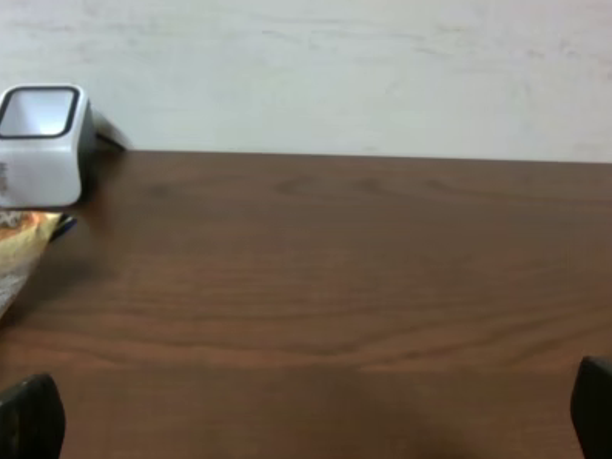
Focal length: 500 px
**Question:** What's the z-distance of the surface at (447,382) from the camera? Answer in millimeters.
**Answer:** Roughly 307 mm.

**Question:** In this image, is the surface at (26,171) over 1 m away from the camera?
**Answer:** No.

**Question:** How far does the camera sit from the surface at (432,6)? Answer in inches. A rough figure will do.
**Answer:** Roughly 20 in.

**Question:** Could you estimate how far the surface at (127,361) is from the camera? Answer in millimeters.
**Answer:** Roughly 315 mm.

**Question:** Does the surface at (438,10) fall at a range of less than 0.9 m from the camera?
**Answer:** Yes.

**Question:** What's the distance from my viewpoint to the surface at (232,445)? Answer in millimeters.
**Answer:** Roughly 266 mm.

